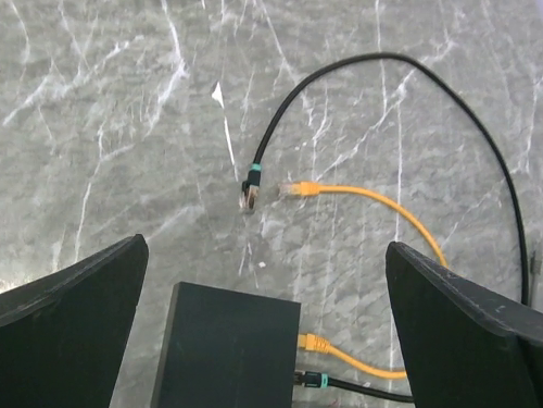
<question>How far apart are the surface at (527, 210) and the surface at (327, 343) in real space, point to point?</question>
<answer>Roughly 351 millimetres.</answer>
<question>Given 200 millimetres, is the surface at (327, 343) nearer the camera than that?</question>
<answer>No.</answer>
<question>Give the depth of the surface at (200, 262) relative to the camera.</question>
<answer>Roughly 347 millimetres.</answer>
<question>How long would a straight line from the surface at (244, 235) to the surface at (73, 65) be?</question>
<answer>Roughly 200 millimetres.</answer>
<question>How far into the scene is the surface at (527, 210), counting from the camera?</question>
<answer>Roughly 535 millimetres.</answer>
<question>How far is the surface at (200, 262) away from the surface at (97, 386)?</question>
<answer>Roughly 233 millimetres.</answer>
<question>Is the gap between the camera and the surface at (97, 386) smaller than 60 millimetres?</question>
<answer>No.</answer>
